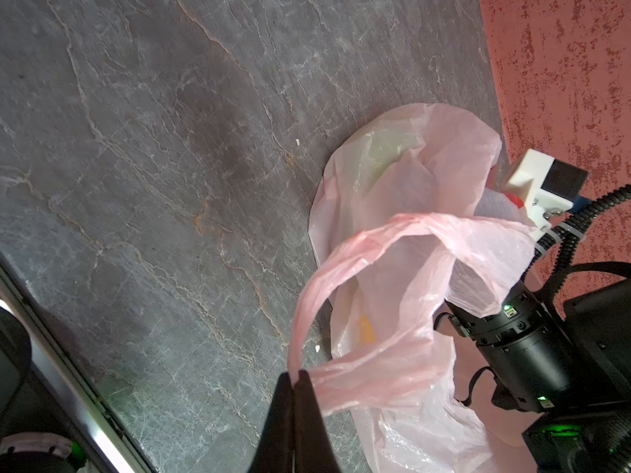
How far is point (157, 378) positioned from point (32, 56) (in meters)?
0.200

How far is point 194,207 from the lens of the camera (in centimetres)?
19.4

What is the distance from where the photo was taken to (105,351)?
0.523ft

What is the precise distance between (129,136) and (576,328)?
0.321m

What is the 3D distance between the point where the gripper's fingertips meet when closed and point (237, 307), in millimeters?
133

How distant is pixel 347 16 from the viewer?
0.294 m

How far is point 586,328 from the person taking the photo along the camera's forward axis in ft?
0.621

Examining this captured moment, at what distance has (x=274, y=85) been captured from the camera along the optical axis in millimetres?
237

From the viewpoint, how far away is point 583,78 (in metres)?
0.479

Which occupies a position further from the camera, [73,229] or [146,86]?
[146,86]

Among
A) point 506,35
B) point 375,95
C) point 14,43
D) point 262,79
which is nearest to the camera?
point 14,43

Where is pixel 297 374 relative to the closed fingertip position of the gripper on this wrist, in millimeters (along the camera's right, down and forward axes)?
(2, -7, -4)

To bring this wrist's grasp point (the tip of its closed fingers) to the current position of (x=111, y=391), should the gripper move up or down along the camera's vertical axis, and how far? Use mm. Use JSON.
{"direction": "down", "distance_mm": 43}

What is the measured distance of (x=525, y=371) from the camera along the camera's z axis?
208 millimetres

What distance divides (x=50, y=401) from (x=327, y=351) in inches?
8.38

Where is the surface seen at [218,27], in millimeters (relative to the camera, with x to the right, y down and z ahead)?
(-78, -156, 206)

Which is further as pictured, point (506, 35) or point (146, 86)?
point (506, 35)

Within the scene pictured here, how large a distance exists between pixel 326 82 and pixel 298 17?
60 millimetres

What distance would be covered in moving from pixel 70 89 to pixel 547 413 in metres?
0.379

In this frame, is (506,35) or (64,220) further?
(506,35)

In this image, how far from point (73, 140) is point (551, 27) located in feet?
2.243

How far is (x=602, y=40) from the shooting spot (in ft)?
1.469

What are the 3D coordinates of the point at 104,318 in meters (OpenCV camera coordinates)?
(-0.135, 0.049, 0.159)

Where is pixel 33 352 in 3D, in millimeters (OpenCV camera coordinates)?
(-162, 62, 139)

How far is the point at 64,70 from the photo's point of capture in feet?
0.482

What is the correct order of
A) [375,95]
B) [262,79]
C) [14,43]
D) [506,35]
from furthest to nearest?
[506,35] > [375,95] > [262,79] > [14,43]

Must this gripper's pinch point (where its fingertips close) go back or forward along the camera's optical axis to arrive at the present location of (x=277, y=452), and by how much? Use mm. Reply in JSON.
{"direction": "back", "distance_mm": 31}
